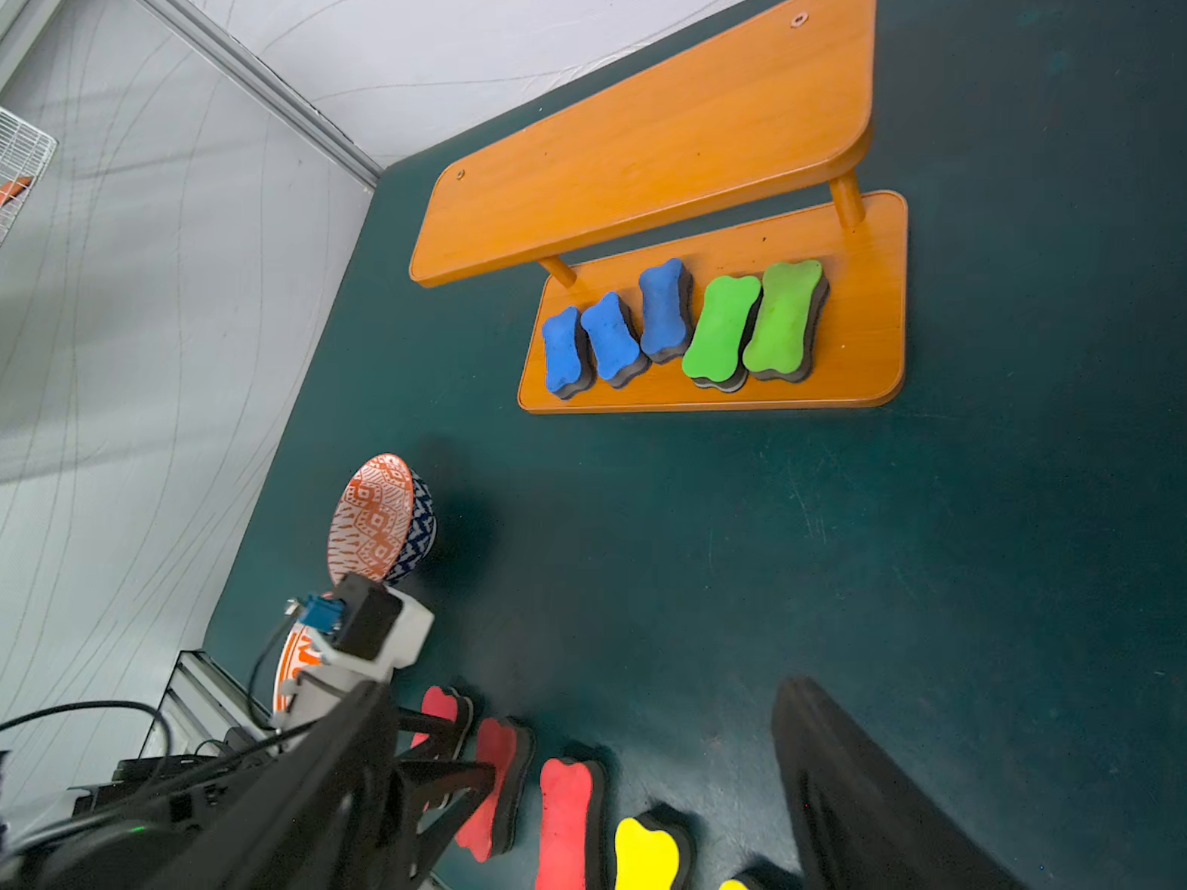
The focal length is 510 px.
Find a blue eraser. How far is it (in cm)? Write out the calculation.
Position in the image: (663, 281)
Edges: (665, 263), (667, 360)
Span in the image = √((667 − 665)² + (360 − 263)²) = 97 px
Actual span ≈ 7.0 cm
Distance = focal length × actual span / span in the image = 510 × 7.0 / 97 = 36.8 cm
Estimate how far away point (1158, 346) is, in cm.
23.5
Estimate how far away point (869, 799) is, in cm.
6.7
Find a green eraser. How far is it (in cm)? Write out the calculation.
Position in the image: (794, 284)
Edges: (773, 378), (799, 262)
Span in the image = √((799 − 773)² + (378 − 262)²) = 119 px
Actual span ≈ 7.4 cm
Distance = focal length × actual span / span in the image = 510 × 7.4 / 119 = 31.7 cm
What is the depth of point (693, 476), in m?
0.35
